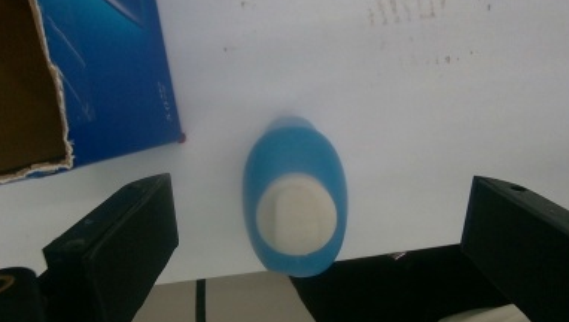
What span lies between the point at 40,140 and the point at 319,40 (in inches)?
9.91

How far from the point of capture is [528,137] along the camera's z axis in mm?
338

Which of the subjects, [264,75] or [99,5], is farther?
[264,75]

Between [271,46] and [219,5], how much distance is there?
0.064 meters

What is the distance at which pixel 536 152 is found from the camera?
340mm

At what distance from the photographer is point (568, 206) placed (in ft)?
1.138

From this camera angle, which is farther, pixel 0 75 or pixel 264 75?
pixel 264 75

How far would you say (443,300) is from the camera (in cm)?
51.9

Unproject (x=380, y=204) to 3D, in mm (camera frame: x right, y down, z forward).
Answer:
(102, 47, 342)

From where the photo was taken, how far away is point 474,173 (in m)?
0.341

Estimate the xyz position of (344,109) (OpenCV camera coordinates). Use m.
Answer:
(0.061, -0.052, 0.328)

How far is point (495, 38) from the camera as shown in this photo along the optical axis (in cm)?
32.6

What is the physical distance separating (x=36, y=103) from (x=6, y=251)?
197mm

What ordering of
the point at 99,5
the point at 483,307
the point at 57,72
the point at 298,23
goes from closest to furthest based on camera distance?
1. the point at 57,72
2. the point at 99,5
3. the point at 298,23
4. the point at 483,307

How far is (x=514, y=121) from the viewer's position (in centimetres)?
33.6

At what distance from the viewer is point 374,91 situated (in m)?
0.327

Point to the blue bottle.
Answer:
(295,200)

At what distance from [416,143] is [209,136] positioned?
0.700ft
